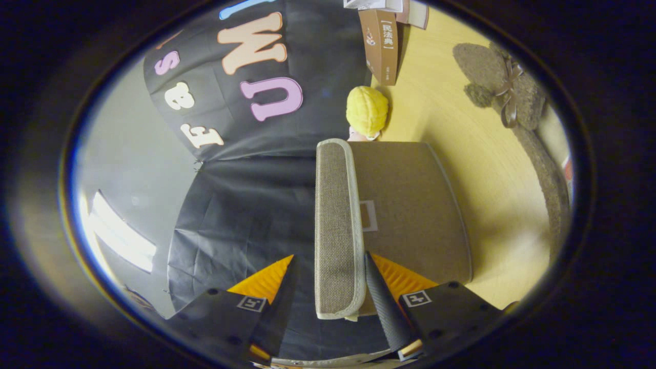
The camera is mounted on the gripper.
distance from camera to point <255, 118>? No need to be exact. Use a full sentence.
Point <255, 118> lies at roughly 32 inches from the camera.
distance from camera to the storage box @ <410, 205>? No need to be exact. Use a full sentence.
The storage box @ <410, 205> lies at roughly 7 inches from the camera.
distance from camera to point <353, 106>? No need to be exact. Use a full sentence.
Point <353, 106> lies at roughly 16 inches from the camera.
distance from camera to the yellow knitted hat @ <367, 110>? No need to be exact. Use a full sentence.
The yellow knitted hat @ <367, 110> lies at roughly 15 inches from the camera.
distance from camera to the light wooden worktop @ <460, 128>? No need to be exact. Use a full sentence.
The light wooden worktop @ <460, 128> lies at roughly 7 inches from the camera.
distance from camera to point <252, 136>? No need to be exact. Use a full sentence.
Point <252, 136> lies at roughly 37 inches from the camera.
